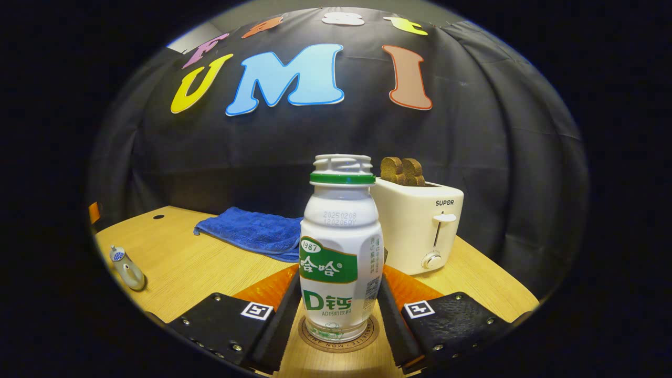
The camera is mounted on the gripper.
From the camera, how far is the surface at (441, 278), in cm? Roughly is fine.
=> 21 centimetres
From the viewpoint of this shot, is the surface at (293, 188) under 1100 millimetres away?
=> yes
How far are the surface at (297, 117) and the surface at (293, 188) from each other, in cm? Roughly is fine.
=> 21 centimetres
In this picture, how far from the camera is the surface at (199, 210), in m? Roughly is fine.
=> 0.47 metres
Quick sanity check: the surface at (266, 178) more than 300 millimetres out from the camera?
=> yes
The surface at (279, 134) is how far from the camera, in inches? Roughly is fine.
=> 15 inches
